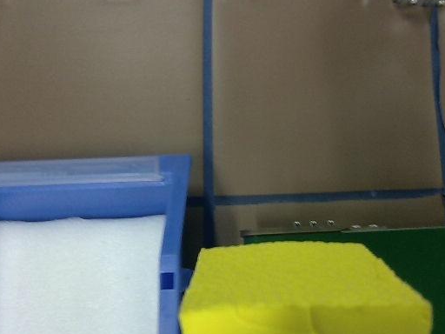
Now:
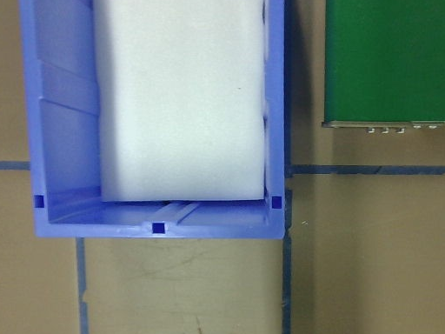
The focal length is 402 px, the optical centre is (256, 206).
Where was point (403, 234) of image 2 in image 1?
out of view
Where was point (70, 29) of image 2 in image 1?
out of view
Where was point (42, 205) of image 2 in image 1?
out of view
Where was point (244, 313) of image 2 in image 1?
out of view
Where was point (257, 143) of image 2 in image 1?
out of view
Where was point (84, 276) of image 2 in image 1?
out of view
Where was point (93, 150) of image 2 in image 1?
out of view
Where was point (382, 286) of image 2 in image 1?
out of view
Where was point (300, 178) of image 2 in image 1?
out of view
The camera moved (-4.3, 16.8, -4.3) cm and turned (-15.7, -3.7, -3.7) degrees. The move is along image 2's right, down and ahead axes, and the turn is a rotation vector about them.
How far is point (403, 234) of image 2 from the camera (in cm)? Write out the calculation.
Match in image 1: out of view, so can't triangulate
Depth by eye ~ 46.1 cm
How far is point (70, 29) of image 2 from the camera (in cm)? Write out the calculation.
Match in image 1: out of view, so can't triangulate
Depth by eye ~ 36.8 cm
